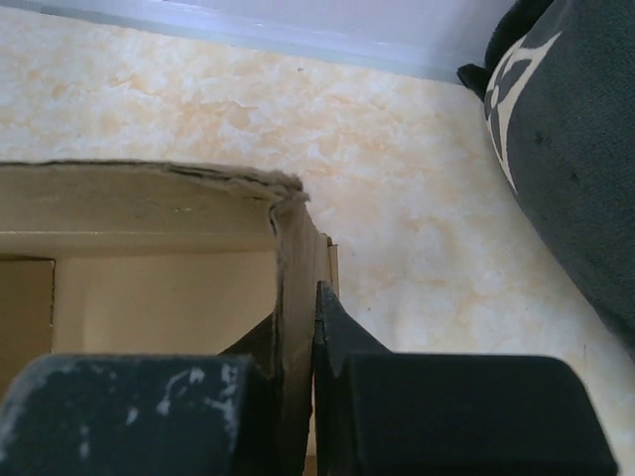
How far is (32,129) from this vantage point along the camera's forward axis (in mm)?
407

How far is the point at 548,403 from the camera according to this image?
0.031 metres

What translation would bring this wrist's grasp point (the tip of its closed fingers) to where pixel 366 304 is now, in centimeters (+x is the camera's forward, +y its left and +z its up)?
(20.5, -4.8, -3.8)

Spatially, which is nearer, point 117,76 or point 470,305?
point 470,305

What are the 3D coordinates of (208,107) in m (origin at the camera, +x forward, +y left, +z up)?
(0.402, 0.113, 0.139)

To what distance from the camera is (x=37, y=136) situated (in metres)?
0.405

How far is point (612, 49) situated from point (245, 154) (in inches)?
11.62

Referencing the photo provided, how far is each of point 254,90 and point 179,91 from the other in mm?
81

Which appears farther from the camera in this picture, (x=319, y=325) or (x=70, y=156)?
(x=70, y=156)

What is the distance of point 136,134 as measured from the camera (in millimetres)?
400

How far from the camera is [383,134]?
38.7cm

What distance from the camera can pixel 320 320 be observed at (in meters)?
0.103

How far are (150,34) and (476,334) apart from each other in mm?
458

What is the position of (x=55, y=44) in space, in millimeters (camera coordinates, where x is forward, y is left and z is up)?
(427, 292, 219)

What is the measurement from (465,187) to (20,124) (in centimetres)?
46.6

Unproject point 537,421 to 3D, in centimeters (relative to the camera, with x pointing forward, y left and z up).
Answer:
(3.0, -1.7, -1.4)

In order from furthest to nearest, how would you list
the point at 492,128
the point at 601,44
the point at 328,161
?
the point at 328,161
the point at 492,128
the point at 601,44

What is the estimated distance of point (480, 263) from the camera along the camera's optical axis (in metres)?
0.357

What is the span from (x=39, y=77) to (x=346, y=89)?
33.5cm

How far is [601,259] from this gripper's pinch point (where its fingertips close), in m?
0.197

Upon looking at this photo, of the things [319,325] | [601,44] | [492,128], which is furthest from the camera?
[492,128]

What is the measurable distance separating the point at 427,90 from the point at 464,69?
0.138 ft

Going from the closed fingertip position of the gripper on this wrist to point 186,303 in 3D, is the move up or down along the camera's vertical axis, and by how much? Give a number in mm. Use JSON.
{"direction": "down", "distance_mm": 36}

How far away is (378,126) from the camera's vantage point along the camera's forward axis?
0.389m

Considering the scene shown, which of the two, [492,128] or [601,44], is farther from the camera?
[492,128]

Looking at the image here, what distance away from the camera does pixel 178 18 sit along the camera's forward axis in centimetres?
42.6

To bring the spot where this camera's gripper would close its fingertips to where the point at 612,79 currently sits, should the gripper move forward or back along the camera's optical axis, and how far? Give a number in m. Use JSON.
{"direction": "forward", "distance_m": 0.046}
